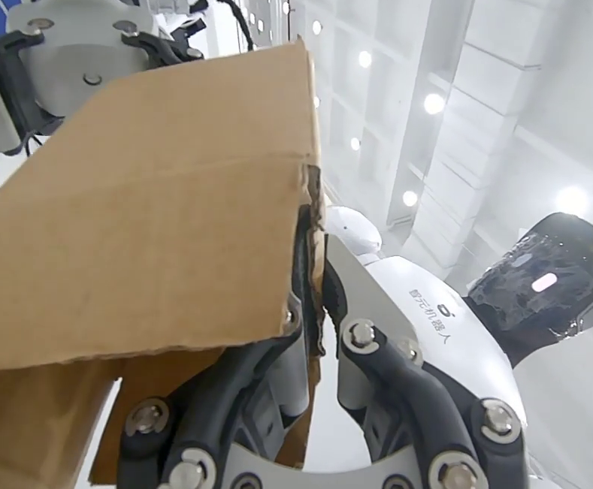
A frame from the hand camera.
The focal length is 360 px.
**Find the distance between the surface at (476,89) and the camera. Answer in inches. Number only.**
162.7

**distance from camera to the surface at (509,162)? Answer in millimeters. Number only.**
4041

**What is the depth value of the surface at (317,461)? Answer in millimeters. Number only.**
372

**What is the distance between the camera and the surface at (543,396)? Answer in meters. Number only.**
4.034

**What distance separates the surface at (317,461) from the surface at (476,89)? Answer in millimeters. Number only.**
4812

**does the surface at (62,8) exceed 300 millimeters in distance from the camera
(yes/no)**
No.

